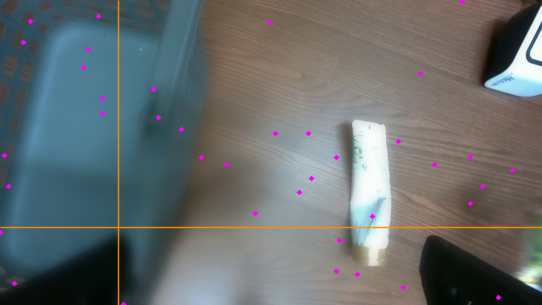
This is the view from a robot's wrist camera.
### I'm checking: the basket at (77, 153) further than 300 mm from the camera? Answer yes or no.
yes

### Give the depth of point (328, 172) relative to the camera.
Around 437 mm.

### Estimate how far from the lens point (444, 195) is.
449 mm from the camera.

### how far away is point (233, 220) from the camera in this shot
About 425 mm from the camera.

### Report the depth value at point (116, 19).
372 mm.

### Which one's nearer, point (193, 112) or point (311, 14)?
Point (193, 112) is closer.

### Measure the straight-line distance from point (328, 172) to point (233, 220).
168 mm or so.

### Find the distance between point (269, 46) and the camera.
It's roughly 437 mm from the lens.

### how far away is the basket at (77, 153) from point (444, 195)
That's roughly 574 mm.

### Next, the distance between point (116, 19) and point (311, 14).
Just about 289 mm.

